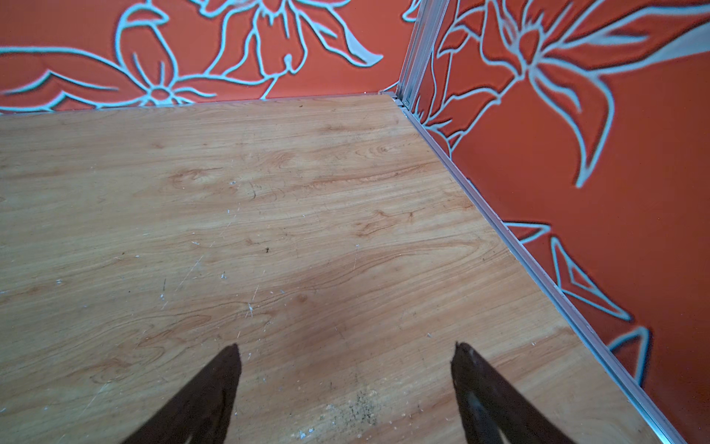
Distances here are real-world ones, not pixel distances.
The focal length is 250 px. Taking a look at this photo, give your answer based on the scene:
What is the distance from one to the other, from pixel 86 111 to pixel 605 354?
0.706 m

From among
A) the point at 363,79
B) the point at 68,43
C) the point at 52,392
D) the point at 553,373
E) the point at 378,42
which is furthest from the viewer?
the point at 363,79

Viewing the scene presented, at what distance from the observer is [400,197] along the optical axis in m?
0.342

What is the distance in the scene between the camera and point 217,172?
1.055 ft

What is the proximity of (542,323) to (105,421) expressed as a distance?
38.6cm

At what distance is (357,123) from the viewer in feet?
1.415

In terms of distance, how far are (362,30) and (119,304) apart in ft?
1.634

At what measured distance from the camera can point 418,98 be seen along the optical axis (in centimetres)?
54.6

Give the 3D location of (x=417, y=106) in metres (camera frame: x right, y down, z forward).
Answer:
(0.157, -0.226, 0.554)

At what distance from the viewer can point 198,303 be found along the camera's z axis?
0.744 feet

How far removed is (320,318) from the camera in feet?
0.768

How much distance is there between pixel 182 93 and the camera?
415 millimetres

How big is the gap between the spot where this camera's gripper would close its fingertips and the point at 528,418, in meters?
0.057

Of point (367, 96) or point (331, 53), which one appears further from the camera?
point (367, 96)

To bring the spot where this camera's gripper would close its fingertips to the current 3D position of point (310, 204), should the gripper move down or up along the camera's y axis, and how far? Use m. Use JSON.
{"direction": "up", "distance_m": 0.062}

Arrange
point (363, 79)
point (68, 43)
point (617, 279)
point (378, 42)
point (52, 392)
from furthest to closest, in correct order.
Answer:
point (363, 79) → point (378, 42) → point (68, 43) → point (617, 279) → point (52, 392)

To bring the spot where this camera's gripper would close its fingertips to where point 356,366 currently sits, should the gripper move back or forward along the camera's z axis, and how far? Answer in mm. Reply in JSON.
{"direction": "forward", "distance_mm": 121}

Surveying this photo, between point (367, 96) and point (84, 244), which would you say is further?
point (367, 96)

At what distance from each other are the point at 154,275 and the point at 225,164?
15.4 centimetres

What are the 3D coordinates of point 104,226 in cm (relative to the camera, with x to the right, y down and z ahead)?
(-25.1, 1.2, 25.8)

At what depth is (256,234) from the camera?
27.7 centimetres

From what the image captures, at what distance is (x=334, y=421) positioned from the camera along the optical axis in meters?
0.191

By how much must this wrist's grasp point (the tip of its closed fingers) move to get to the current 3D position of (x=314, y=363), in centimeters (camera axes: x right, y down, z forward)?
(-2.6, 6.8, 11.8)

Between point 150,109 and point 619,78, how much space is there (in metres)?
0.591

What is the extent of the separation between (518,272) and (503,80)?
260 mm

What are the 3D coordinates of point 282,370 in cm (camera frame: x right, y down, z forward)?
(-5.3, 12.0, 20.6)
